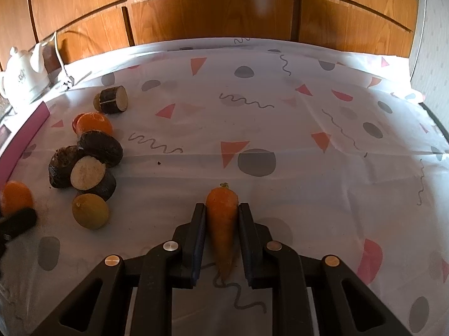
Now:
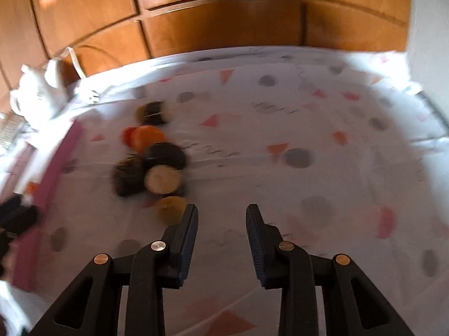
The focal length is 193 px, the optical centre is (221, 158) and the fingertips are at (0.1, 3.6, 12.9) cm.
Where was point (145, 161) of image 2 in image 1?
[77, 151]
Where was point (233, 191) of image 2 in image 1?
[164, 195]
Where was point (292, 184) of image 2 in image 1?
[241, 196]
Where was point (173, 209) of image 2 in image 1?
[86, 209]
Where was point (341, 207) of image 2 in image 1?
[306, 234]
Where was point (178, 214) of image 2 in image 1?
[90, 215]
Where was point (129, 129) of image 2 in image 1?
[78, 116]
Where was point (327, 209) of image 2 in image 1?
[285, 235]
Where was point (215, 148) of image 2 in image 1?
[161, 142]
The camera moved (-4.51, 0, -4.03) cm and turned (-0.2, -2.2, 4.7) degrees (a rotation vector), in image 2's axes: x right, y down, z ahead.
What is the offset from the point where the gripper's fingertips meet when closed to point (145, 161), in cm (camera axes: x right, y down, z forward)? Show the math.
Match in image 1: (77, 151)
Lens distortion: too large to triangulate
Depth by eye ≈ 18.1 cm
Right of the camera ≈ -7.6 cm
Down from the camera ≈ 0.3 cm
From the fingertips = (right, down, depth) − fingertips = (-7.6, 0.3, 18.1) − (0.1, 3.6, 12.9) = (-7.7, -3.3, 5.2) cm
Would closing now pinch that exact spot? no
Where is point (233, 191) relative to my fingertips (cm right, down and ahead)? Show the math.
Match in image 1: (164, 195)
Lens distortion: small
With the camera's turn undone = (164, 195) rotated by (0.2, 2.2, -4.7) degrees = (175, 198)
Disparity in x = 175 − 233 = -58 px
Pixels from centre = 175 − 221 = -46 px
Depth = (focal length × move right − pixels from centre × move ahead) / disparity = (193 × (-4.51) − (-46) × (-4.03)) / (-58) = (-870.43 − 185.38) / (-58) = -1055.81 / (-58) = 18.2 cm
Right of the camera = (x − centre x) × depth / focal length = (233 − 221) × 18.2 / 193 = 1.1 cm
Down from the camera = (y − centre y) × depth / focal length = (191 − 158) × 18.2 / 193 = 3.1 cm
From the fingertips = (right, down, depth) − fingertips = (1.1, 3.1, 18.2) − (0.1, 3.6, 12.9) = (1.0, -0.5, 5.3) cm
Would closing now pinch that exact spot? no
